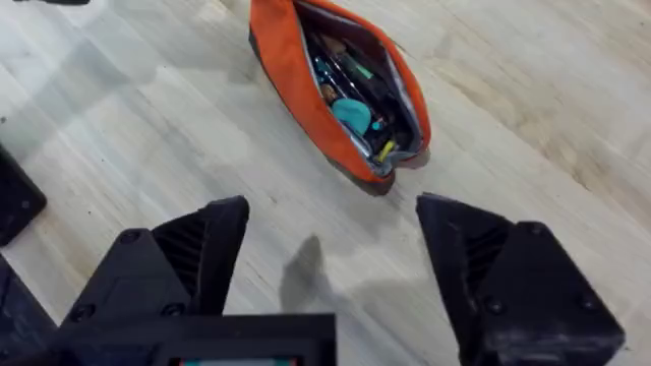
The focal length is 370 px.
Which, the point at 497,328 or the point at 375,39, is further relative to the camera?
the point at 375,39

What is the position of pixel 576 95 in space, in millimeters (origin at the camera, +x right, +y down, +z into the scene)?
(245, -82, 370)

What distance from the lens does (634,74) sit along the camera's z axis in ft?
1.211

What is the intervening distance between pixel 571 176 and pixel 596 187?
0.024 meters

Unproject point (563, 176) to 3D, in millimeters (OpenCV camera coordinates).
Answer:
(223, -1, 355)

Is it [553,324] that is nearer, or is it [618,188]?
[553,324]

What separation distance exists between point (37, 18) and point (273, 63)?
0.332m

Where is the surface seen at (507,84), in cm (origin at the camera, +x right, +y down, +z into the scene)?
(18.0, -9.5, 37.9)

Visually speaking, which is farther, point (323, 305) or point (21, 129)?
point (21, 129)

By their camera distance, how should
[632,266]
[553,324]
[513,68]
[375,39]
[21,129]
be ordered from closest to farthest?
[553,324], [375,39], [632,266], [513,68], [21,129]

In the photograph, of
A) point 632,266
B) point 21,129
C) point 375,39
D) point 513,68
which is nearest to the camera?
point 375,39

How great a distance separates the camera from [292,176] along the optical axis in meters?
0.380

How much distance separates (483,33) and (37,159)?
0.504 metres

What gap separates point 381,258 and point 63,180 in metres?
0.350

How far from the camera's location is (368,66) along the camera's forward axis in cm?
36.3

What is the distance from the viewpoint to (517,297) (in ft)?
0.343

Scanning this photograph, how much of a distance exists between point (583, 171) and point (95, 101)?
1.695 feet

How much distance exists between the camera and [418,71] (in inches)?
15.38

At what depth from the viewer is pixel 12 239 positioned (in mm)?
394

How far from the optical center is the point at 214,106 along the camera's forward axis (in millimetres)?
404

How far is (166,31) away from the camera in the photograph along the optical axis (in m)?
0.429

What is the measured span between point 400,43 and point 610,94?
21.4 centimetres

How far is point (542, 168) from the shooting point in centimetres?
35.8
